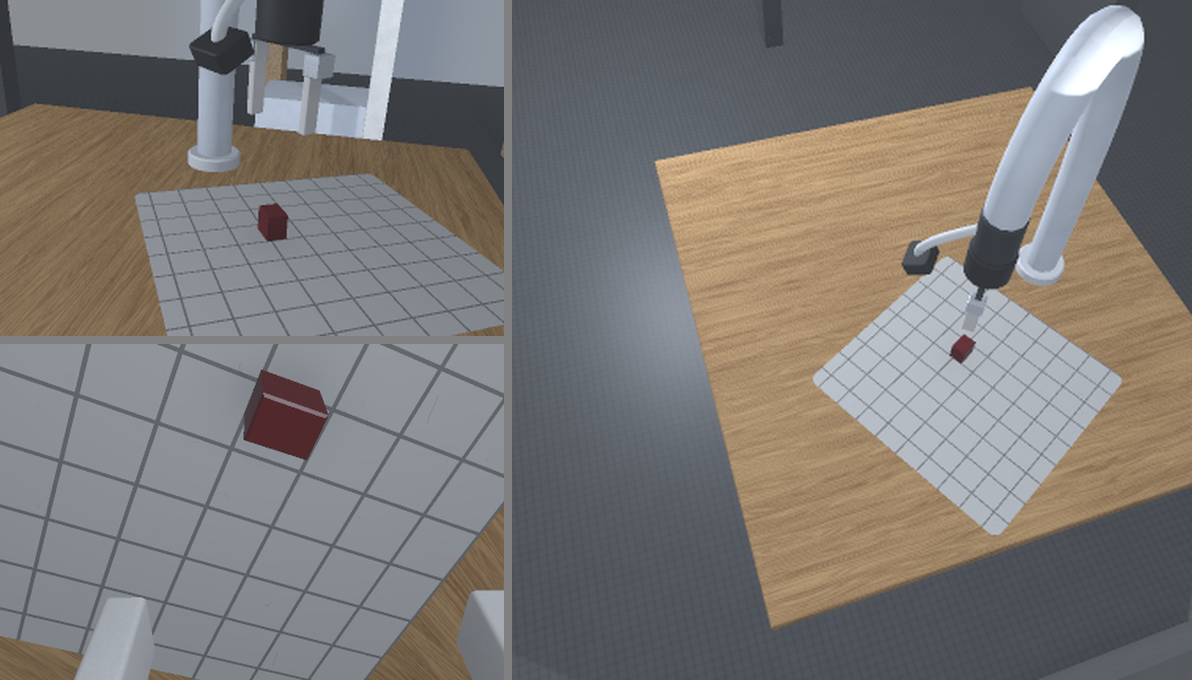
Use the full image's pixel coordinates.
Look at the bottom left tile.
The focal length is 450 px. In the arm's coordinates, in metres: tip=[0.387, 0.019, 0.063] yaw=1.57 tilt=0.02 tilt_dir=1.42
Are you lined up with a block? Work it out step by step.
Block: pixel (284, 415)
Spot straight below the gripper: (280, 423)
Error right in the picture ≈ 0.001 m
Error up in the picture ≈ 0.004 m
Picture right, in the arm's axes = (cos(yaw), sin(yaw)) = (cos(1.57), sin(1.57)) = (0.001, 1.000)
Picture up, in the arm's axes = (-sin(yaw), cos(yaw)) = (-1.000, 0.001)
Move = error right × picture right + error up × picture up = 0.001 × (0.001, 1.000) + 0.004 × (-1.000, 0.001) = (-0.004, 0.001) m
Goal = tip + move = (0.387, 0.019) + (-0.004, 0.001) = (0.383, 0.020) m
Distance to move = √((-0.004)² + 0.001²) = 0.004 m
Lined up (within 0.02 m)? 0.004 < 0.02, so yes
